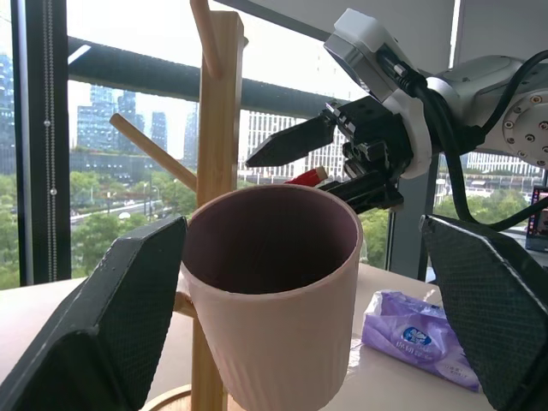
What's farther from the viewpoint: point [375, 100] or point [241, 302]? Answer in a sentence.
Answer: It's point [375, 100].
What's farther from the viewpoint: point [310, 342] or point [421, 334]? Answer in a sentence.
Answer: It's point [421, 334].
What's farther from the viewpoint: point [229, 387] or point [360, 111]? Answer in a sentence.
Answer: It's point [360, 111].
Report the depth value at point [437, 365]. Tell me briefly.
Answer: Looks like 35.8 centimeters.
